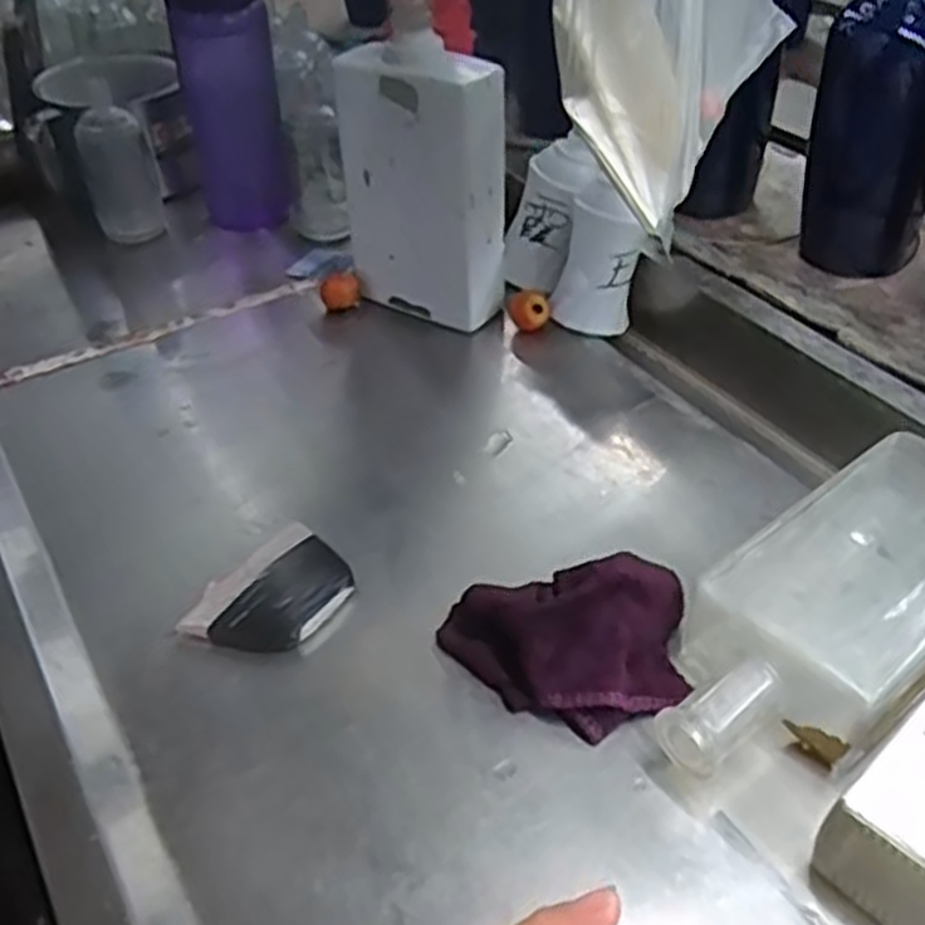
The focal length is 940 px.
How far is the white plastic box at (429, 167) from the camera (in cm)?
63.5
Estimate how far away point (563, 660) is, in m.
0.40
